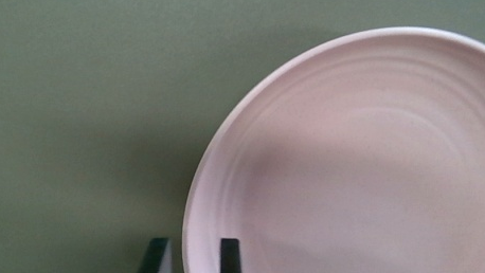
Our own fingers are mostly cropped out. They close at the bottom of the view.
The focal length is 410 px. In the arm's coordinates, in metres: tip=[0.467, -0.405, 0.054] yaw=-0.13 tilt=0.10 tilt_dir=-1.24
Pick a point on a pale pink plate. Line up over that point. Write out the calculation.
Pale pink plate: at (379, 178)
Going straight down, the gripper lands at: (195, 221)
Error right in the image ≈ 0.098 m
Error up in the image ≈ 0.014 m
Image right, in the arm's axes = (cos(yaw), sin(yaw)) = (cos(-0.13), sin(-0.13)) = (0.992, -0.130)
Image up, in the arm's axes = (-sin(yaw), cos(yaw)) = (0.130, 0.992)
Move = error right * image right + error up * image up = 0.098 * (0.992, -0.130) + 0.014 * (0.130, 0.992) = (0.099, 0.001) m
Goal = tip + move = (0.467, -0.405) + (0.099, 0.001) = (0.566, -0.404) m
Length of the move = sqrt(0.099^2 + 0.001^2) = 0.099 m
Lined up before the move (within 0.02 m)? 0.099 >= 0.02, so no
